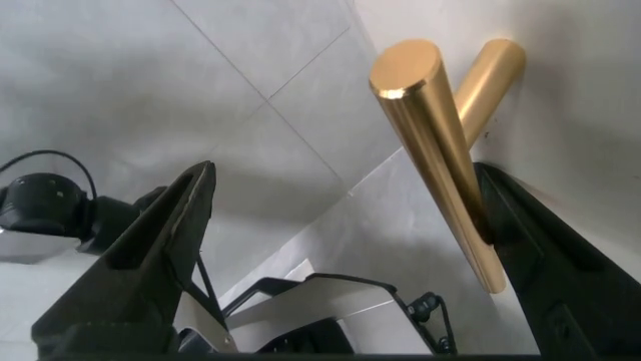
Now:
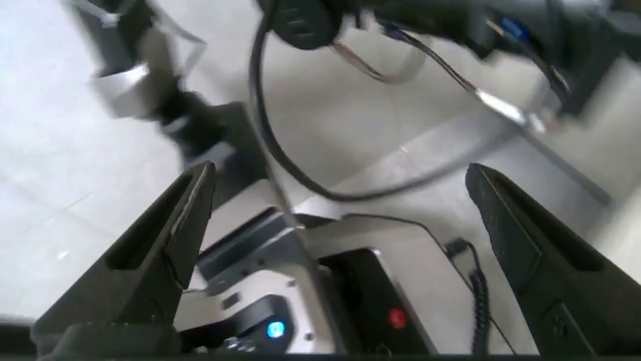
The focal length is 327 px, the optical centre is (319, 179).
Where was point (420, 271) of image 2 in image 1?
[385, 340]
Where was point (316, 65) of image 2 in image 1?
[260, 125]
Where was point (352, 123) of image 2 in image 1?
[315, 169]
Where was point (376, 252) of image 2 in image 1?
[339, 322]
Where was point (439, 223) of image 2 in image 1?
[418, 264]
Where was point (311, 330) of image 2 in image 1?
out of view
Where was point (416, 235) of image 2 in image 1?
[379, 300]
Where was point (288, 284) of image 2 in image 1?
out of view
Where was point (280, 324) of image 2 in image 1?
out of view
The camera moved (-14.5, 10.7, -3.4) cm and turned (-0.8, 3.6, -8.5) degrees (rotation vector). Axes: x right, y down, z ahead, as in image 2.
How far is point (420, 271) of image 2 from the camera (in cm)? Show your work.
Same point in image 1: (385, 340)
Lens distortion: small
With the camera's turn undone = (385, 340) rotated by (0.8, -3.6, 8.5) degrees = (340, 339)
Shift in x = 340 − 420 = -80 px
Pixels from centre = 340 − 319 = 21 px
Depth = (focal length × move right − pixels from centre × move ahead) ÷ shift = (327 × (-14.5) − 21 × (-3.4)) ÷ (-80) = (-4741.5 − (-71.4)) ÷ (-80) = -4670.1 ÷ (-80) = 58.4 cm
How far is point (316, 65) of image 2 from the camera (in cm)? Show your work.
Same point in image 1: (260, 125)
Lens distortion: small
With the camera's turn undone = (260, 125) rotated by (0.8, -3.6, 8.5) degrees = (248, 110)
Shift in x = 248 − 316 = -68 px
Pixels from centre = 248 − 319 = -71 px
Depth = (focal length × move right − pixels from centre × move ahead) ÷ shift = (327 × (-14.5) − (-71) × (-3.4)) ÷ (-68) = (-4741.5 − 241.4) ÷ (-68) = -4982.9 ÷ (-68) = 73.3 cm
